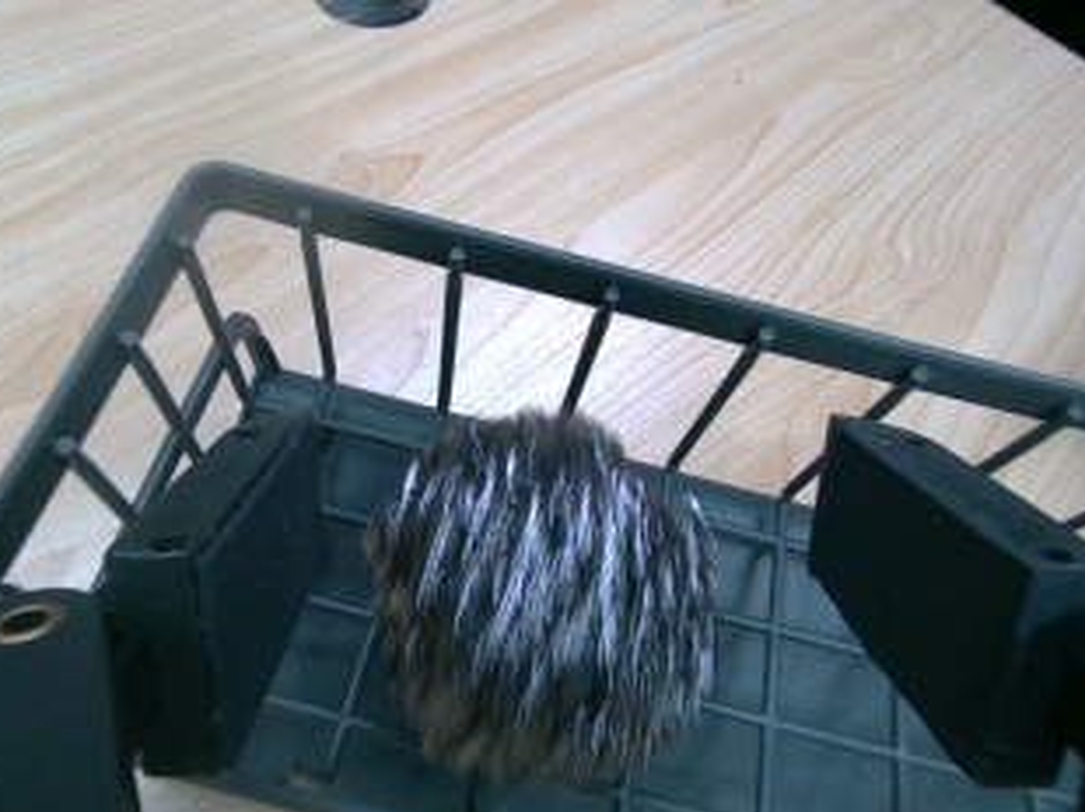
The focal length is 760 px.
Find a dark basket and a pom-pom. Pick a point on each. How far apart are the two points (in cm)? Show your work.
Dark basket: pixel (659, 302), depth ≈ 12.9 cm
Pom-pom: pixel (544, 589), depth ≈ 10.9 cm
Offset across the image ≈ 4.9 cm
Depth offset = 12.9 - 10.9 = 2.0 cm
Straight-line distance = √(offset across the image² + depth offset²) = √(4.9² + 2.0²) = 5.3 cm
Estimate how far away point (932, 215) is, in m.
0.289
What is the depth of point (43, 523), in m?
0.200
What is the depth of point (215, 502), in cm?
7.6
